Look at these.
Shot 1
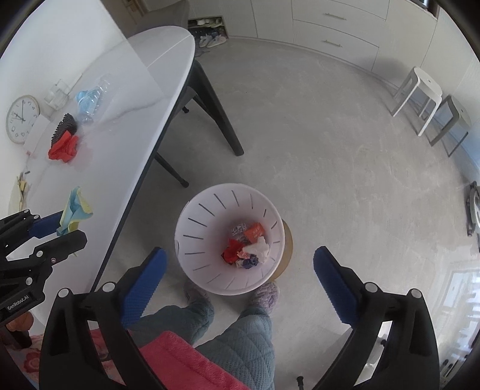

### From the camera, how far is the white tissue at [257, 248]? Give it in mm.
551 mm

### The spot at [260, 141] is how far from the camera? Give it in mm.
1052 mm

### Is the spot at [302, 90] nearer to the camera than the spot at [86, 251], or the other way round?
the spot at [86, 251]

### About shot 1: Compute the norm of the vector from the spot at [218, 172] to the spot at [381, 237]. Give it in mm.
1000 mm

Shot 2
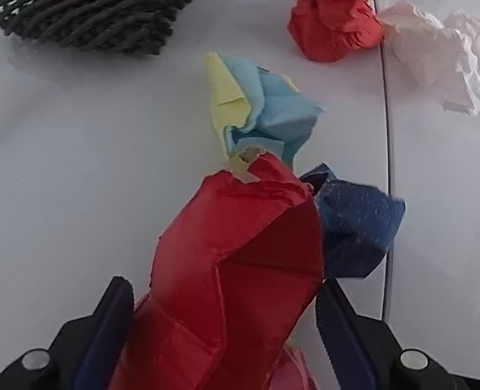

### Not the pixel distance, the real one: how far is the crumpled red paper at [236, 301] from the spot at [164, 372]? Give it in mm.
27 mm

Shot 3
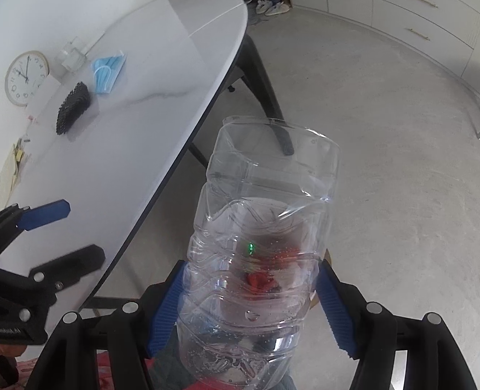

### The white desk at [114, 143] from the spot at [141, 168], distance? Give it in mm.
92 mm

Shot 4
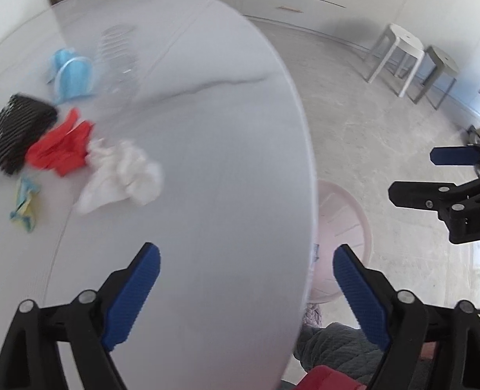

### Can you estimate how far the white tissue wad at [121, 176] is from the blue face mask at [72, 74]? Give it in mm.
201 mm

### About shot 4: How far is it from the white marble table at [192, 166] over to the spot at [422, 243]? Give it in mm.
1303 mm

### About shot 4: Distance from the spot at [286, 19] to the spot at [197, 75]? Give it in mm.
1791 mm

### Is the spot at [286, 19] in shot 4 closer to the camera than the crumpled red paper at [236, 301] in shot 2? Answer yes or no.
no

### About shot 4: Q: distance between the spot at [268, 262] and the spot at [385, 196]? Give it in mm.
1130 mm

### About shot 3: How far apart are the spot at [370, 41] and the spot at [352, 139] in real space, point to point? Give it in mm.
988 mm

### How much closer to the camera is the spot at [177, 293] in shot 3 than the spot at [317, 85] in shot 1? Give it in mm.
1028 mm

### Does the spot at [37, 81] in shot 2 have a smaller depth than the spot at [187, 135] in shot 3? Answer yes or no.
yes

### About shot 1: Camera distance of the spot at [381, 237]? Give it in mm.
766 mm

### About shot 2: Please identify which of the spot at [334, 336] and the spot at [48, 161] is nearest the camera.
the spot at [334, 336]

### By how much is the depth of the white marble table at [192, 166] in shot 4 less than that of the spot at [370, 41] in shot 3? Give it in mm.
894 mm

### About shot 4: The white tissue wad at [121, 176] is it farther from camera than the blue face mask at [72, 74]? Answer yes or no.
no

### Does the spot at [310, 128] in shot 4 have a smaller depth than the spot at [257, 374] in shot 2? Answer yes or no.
no

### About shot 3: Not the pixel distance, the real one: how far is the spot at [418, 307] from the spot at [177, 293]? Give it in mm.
1030 mm

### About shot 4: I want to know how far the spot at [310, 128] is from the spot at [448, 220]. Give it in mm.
1194 mm

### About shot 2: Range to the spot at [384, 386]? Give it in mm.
70 mm

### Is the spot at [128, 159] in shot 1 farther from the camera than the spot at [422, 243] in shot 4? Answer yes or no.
no

